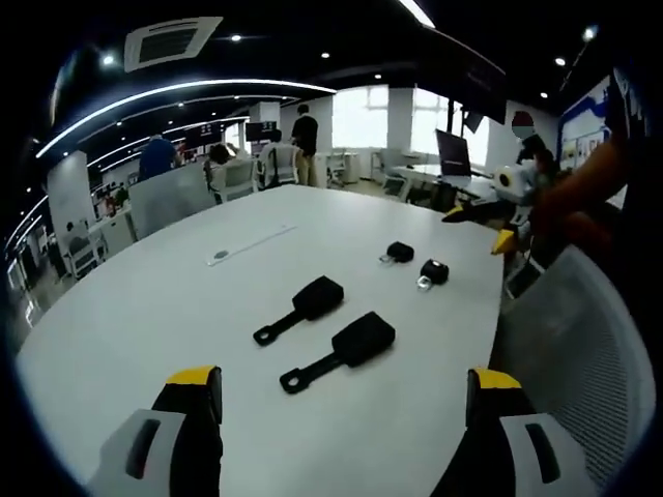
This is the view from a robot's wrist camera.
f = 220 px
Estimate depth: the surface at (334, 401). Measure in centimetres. 20.7
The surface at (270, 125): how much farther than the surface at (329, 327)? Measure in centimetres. 291.2
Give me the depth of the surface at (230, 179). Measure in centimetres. 206.1
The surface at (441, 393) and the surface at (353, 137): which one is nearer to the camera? surface at (441, 393)
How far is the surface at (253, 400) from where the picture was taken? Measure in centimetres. 20.2
